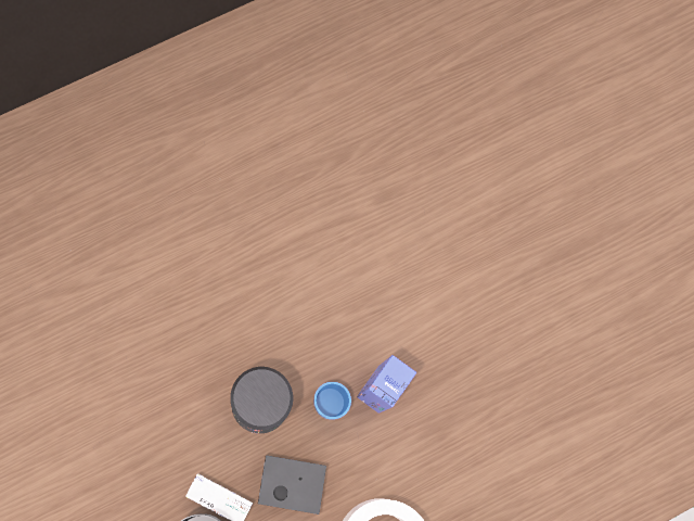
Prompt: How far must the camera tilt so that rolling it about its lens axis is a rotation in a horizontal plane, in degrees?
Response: 15

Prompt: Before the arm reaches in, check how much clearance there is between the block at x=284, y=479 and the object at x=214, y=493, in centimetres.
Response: 0.7

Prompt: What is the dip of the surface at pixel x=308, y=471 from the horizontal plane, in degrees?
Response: 0

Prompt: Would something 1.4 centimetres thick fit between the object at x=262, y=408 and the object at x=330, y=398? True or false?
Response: True

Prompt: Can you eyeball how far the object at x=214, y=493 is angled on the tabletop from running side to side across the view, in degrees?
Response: 26

